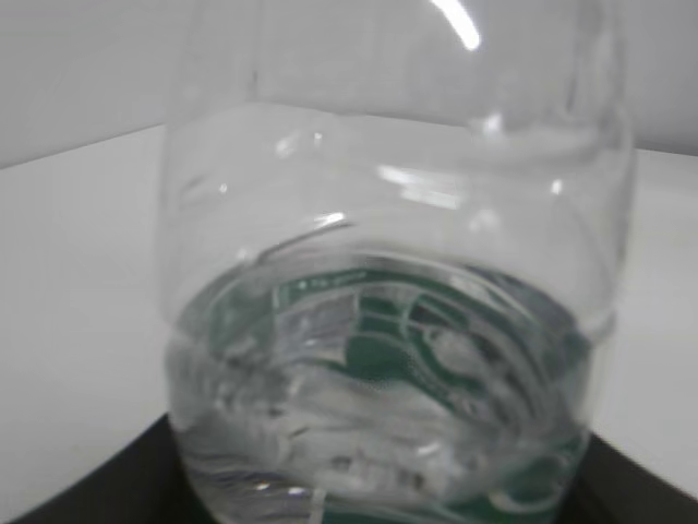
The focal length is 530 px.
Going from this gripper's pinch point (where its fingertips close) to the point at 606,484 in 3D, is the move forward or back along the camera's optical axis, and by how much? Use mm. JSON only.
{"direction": "back", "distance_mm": 46}

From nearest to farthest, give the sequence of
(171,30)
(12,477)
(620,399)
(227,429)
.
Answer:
1. (227,429)
2. (12,477)
3. (620,399)
4. (171,30)

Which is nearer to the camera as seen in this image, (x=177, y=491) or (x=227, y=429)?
(x=177, y=491)

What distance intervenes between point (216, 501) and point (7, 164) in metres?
0.44

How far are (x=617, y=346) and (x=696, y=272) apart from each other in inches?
4.78

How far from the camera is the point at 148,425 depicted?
7.48 inches

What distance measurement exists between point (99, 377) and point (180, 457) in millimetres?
150

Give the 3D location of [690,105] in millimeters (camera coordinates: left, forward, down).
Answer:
(-367, 581, -149)

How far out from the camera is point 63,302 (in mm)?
259

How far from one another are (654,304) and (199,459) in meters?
0.28

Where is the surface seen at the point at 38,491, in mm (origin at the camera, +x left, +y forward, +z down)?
(92, 161, 74)

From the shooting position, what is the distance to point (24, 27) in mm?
420

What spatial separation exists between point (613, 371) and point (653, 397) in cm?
1.9

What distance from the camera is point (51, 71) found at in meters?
0.45

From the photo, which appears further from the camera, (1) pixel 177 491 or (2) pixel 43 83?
(2) pixel 43 83

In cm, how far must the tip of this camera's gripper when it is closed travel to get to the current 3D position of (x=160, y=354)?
13.7

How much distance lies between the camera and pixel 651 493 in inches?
2.81

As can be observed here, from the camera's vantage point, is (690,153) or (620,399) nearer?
(620,399)

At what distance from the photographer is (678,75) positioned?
0.57 m

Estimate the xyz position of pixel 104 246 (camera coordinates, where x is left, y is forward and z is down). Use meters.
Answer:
(0.144, 0.317, 0.001)

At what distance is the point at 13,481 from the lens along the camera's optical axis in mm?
163

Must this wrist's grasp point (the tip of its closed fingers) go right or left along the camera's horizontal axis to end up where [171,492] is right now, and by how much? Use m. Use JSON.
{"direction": "left", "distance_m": 0.028}

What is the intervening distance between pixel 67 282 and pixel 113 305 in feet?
0.12

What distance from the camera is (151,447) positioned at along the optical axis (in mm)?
85

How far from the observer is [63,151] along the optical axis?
48.3 centimetres

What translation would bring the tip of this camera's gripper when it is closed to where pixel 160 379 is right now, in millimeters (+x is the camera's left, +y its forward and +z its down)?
(77, 94, 18)

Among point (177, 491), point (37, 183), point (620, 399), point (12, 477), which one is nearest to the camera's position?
point (177, 491)
